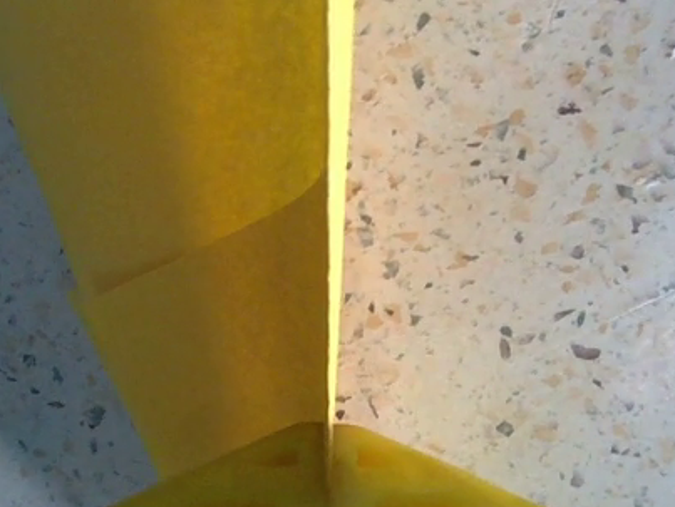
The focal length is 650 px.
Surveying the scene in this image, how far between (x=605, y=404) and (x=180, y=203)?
2.85 inches

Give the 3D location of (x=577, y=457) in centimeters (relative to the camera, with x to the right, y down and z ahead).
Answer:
(3.7, 3.1, 10.2)

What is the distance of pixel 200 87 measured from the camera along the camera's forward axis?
3.93 inches

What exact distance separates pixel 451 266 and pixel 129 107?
5.7cm

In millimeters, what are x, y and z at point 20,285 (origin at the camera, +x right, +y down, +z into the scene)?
(-56, 6, 113)

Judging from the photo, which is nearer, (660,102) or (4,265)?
(660,102)

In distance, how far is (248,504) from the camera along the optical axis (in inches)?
2.82

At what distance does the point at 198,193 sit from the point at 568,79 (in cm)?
5.8

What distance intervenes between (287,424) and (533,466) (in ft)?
0.128

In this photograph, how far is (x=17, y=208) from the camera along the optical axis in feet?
0.364

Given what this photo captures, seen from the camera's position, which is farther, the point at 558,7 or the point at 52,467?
the point at 52,467

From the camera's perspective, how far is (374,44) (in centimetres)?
9.8

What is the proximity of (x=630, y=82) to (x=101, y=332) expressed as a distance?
9.2cm

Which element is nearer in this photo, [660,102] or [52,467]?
[660,102]

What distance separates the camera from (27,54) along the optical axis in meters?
0.104

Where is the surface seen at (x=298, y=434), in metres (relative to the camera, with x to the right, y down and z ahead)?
(-0.005, 0.024, 0.086)

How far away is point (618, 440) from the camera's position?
0.330 feet

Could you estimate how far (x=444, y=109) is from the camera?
0.097 metres

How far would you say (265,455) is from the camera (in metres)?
0.081

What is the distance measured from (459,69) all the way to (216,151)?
39 millimetres

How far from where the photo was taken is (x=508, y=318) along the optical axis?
10.0 cm
